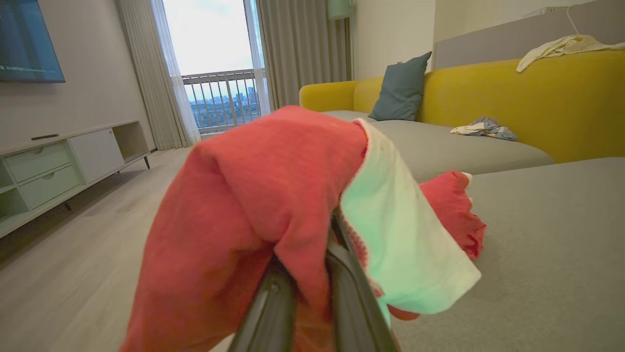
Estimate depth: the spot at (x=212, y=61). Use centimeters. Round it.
349 cm
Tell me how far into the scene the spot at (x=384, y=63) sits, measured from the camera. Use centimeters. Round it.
273 cm
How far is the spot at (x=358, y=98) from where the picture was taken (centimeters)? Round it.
273 cm
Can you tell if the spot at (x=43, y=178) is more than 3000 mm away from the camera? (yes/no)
No
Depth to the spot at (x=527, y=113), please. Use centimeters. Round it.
98 cm
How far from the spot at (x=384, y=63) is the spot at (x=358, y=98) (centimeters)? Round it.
49 cm
